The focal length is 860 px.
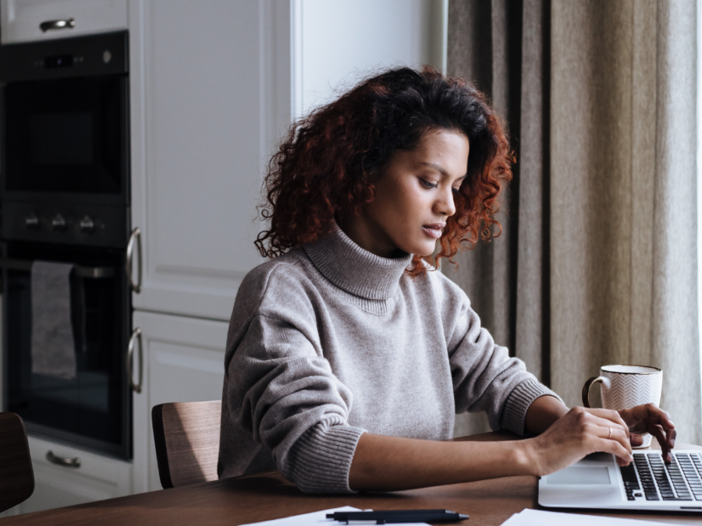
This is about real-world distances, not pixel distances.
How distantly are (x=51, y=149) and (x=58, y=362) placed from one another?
24.5 inches

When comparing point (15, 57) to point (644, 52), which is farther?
point (15, 57)

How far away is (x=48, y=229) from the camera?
2560 millimetres

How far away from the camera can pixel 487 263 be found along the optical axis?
7.43ft

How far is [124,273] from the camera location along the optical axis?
2377 mm

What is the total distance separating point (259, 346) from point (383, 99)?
425mm

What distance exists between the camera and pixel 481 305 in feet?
7.46

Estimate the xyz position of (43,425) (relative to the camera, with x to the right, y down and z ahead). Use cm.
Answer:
(-92, 49, 263)

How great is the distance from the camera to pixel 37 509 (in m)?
2.74

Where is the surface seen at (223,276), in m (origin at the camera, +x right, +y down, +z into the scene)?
(-0.31, 0.03, 2.11)

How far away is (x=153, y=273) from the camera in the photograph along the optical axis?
231 centimetres

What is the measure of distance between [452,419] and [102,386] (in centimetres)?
138

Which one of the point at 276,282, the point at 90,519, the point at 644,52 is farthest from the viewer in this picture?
the point at 644,52

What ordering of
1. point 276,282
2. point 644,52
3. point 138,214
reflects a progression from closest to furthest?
1. point 276,282
2. point 644,52
3. point 138,214

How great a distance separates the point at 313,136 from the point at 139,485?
1.41 m

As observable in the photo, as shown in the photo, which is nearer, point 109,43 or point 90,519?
point 90,519

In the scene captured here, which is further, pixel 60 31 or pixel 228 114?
pixel 60 31

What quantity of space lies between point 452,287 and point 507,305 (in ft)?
2.54

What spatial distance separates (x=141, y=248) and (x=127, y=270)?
71mm

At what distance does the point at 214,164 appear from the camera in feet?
6.99

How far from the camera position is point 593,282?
2052mm

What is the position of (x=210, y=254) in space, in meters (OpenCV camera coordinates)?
(-0.34, -0.02, 2.14)

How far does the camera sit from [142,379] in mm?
2340
